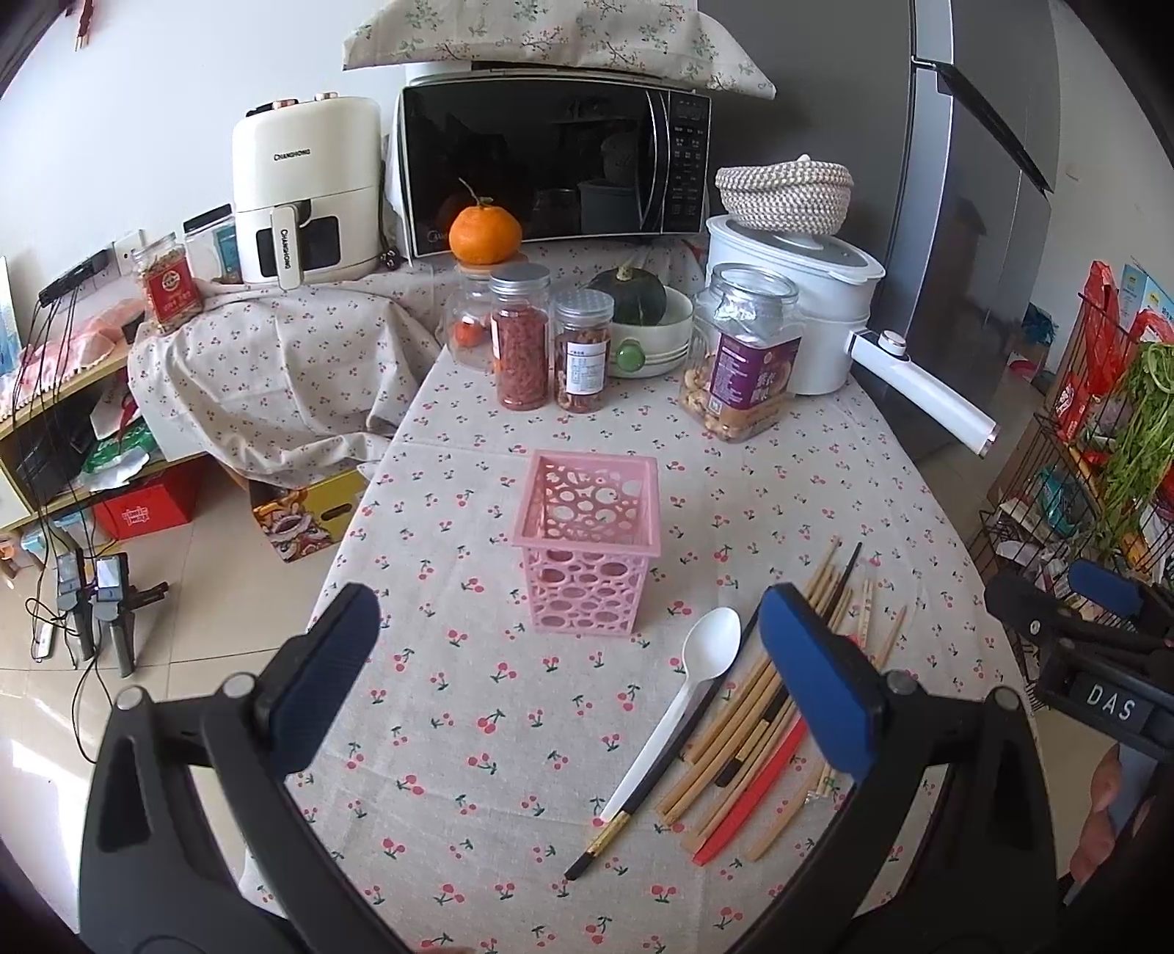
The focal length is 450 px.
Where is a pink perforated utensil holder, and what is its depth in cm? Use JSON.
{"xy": [588, 518], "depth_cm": 30.8}
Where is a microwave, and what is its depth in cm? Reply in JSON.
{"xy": [585, 153], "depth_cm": 51.5}
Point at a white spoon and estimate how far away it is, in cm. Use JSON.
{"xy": [715, 637], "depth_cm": 27.7}
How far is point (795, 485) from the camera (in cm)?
39.8
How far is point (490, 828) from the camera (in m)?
0.186
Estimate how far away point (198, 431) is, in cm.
51.6
